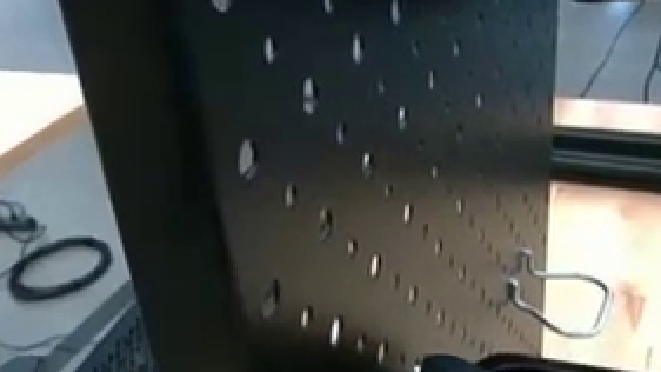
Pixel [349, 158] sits 147 millimetres from the camera.
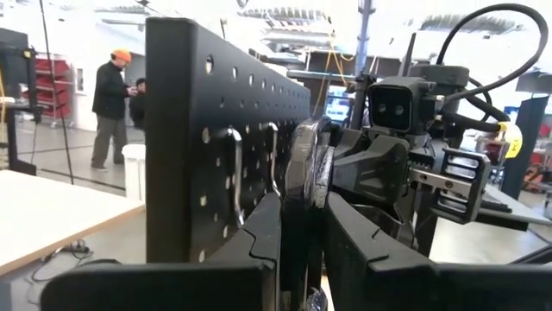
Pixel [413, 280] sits 42 millimetres from the camera.
